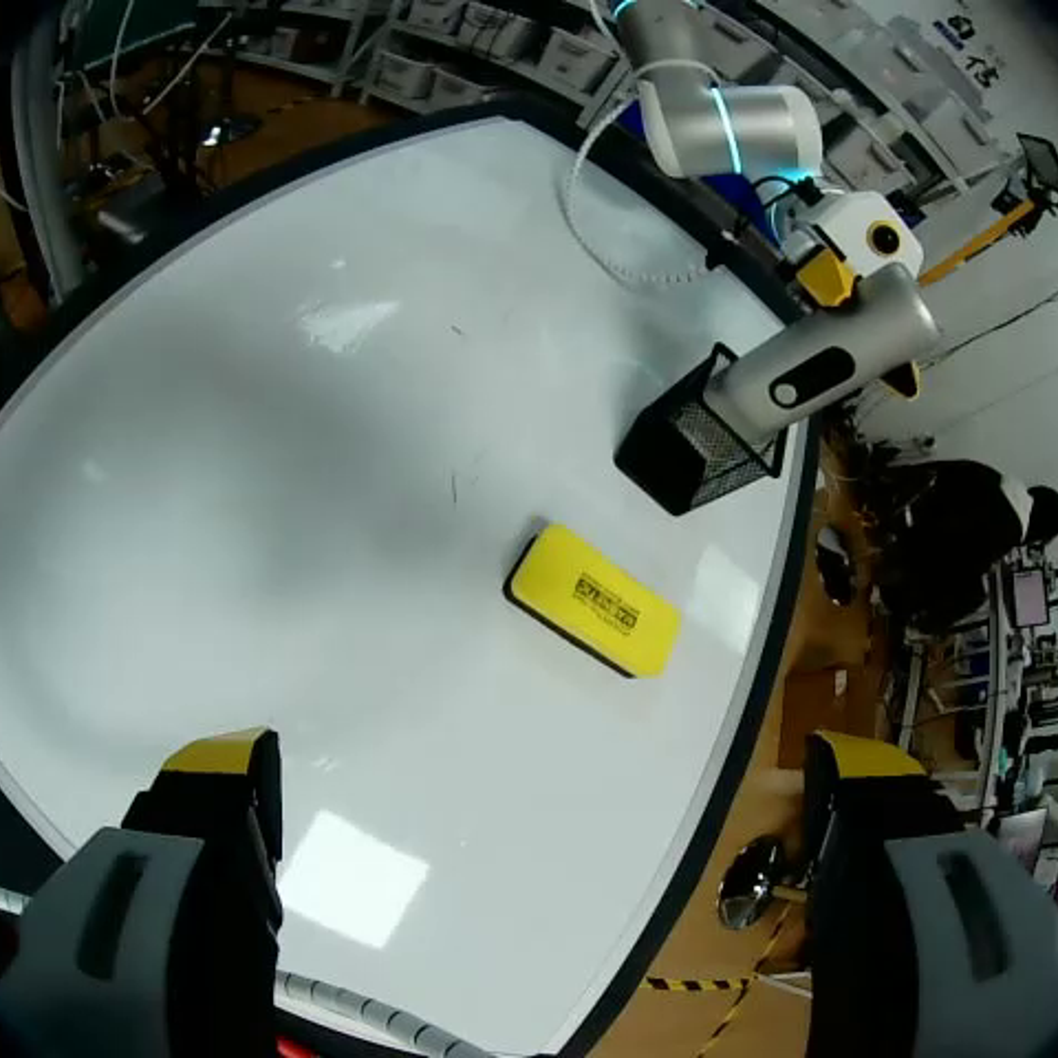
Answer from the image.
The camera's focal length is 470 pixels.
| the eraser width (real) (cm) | 5 |
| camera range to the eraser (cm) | 27 |
